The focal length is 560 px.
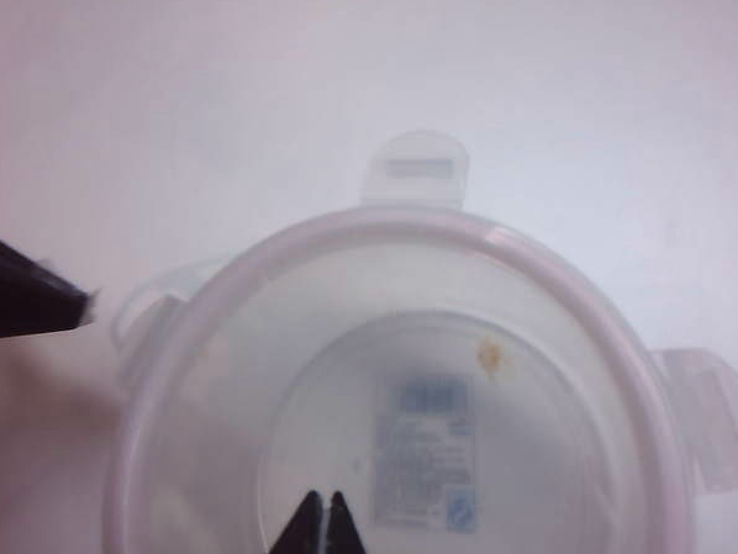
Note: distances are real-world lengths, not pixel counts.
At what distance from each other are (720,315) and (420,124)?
0.159 metres

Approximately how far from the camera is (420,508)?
0.721 feet

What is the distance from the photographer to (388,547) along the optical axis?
218 millimetres

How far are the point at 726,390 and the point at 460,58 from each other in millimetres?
197

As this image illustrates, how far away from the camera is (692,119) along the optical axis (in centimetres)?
24.6

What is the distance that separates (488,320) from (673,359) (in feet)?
0.233

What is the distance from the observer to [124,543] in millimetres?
162

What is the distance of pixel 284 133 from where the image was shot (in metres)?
0.307

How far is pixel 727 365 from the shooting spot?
0.209 metres

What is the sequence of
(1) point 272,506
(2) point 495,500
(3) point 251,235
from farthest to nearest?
1. (3) point 251,235
2. (1) point 272,506
3. (2) point 495,500

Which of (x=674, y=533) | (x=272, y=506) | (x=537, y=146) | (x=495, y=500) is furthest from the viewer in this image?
(x=537, y=146)

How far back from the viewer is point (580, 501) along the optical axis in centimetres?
20.6

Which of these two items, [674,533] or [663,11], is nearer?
[674,533]

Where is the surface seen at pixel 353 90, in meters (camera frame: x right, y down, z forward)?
(-0.008, -0.101, 0.305)

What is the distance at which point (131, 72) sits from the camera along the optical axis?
36.2cm

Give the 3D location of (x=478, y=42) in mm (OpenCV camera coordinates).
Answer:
(57, -122, 294)

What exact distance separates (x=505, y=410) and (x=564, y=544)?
51 millimetres

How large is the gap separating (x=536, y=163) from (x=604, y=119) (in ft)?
0.120

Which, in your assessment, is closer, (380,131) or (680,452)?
(680,452)

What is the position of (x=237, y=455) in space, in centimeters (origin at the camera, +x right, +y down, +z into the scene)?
(-5.8, 7.9, 25.0)

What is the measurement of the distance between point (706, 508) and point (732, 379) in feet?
0.156

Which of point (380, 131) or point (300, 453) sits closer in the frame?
point (300, 453)

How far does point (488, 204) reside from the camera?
0.259 meters
